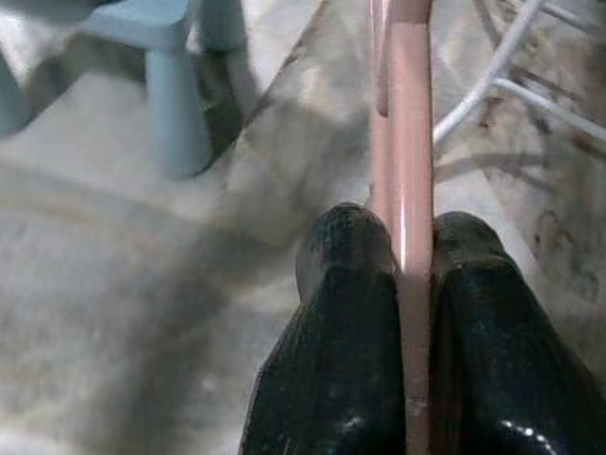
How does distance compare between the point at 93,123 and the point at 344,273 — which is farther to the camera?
the point at 93,123

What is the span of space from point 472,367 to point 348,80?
92.4cm

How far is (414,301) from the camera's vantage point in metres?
0.076

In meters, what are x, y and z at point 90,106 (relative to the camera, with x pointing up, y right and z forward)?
(0.176, -0.306, 0.865)

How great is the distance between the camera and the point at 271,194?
84.5 centimetres

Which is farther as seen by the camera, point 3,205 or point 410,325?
point 3,205

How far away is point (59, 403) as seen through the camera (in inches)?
27.05

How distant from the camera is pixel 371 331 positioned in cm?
6.3

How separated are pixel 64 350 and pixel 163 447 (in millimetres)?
163

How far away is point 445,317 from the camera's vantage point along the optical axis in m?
0.072

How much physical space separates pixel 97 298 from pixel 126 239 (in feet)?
0.281

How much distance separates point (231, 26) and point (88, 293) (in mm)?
448

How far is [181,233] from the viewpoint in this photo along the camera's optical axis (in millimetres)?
804

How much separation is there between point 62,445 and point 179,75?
42.7cm

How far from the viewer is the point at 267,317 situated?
2.519 feet

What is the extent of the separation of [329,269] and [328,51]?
0.940 m

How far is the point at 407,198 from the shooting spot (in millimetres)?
81

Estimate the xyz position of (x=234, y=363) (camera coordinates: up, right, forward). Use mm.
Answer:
(-166, -83, 734)

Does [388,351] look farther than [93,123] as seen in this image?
No

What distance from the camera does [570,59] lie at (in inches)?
41.02

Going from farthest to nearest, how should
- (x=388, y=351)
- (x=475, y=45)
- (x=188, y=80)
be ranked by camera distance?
1. (x=475, y=45)
2. (x=188, y=80)
3. (x=388, y=351)

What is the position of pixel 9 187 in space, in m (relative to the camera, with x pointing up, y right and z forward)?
(0.054, -0.382, 0.795)

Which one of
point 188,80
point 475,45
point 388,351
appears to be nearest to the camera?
point 388,351
